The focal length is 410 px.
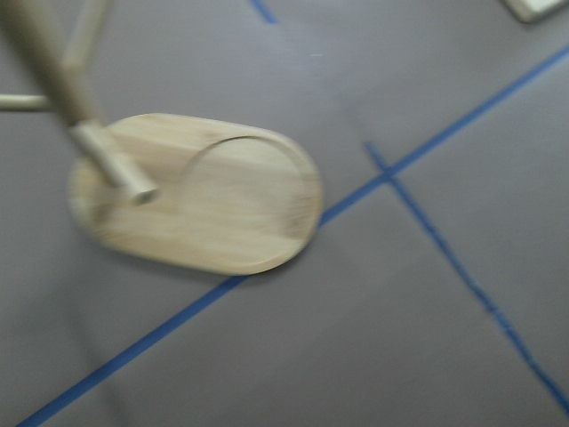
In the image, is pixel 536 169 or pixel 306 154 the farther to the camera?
pixel 536 169

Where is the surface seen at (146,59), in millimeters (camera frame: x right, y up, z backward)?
(-135, 153, -403)

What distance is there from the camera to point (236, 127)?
38.5 centimetres

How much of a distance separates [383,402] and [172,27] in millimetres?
402

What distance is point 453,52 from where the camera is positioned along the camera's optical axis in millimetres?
463

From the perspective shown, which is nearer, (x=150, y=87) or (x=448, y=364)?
(x=448, y=364)

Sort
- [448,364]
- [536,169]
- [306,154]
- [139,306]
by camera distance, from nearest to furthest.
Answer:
1. [139,306]
2. [448,364]
3. [306,154]
4. [536,169]

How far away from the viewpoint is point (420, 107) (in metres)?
0.43

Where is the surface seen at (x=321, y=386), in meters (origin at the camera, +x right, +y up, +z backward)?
(0.029, -0.136, -0.331)

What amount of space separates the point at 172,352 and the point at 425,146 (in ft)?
1.00

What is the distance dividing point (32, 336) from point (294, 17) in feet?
1.28

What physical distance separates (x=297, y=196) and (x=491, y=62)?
0.938 ft

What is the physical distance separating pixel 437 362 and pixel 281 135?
9.64 inches

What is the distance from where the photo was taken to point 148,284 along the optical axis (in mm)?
334

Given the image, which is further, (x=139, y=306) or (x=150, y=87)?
(x=150, y=87)

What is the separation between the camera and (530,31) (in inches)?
19.23

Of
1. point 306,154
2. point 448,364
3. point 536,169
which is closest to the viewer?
point 448,364

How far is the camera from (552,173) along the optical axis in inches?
16.80

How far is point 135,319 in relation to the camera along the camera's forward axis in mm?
325

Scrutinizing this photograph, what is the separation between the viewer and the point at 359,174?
1.297 feet

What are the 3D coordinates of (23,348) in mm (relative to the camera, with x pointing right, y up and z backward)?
(-196, -99, -308)

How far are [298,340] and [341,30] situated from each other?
32.8 cm

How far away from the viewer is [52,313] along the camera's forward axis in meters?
0.32
